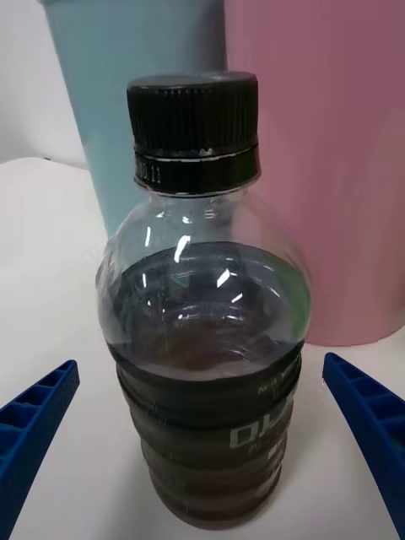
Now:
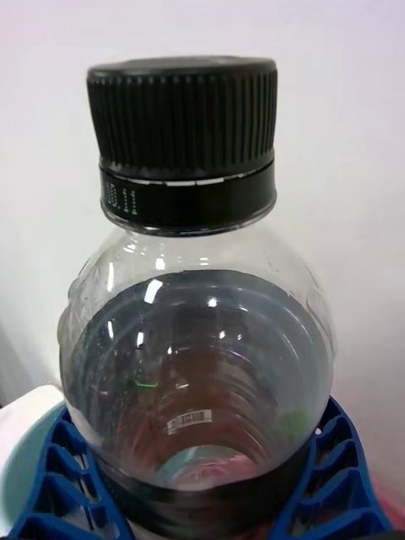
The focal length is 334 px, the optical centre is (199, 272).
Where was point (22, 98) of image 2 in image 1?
out of view
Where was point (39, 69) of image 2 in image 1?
out of view
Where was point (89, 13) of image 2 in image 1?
out of view
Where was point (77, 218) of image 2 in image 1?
out of view
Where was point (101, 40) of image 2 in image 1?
out of view
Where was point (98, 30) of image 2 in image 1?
out of view
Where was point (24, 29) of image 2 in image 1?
out of view
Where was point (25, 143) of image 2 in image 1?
out of view
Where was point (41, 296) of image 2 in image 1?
out of view
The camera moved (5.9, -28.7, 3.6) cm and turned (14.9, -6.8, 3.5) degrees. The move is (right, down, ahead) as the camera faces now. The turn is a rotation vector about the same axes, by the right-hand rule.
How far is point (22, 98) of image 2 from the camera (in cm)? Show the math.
Match in image 1: out of view, so can't triangulate
Depth by eye ≈ 34.5 cm
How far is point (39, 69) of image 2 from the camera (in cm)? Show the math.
Match in image 1: out of view, so can't triangulate
Depth by eye ≈ 30.7 cm
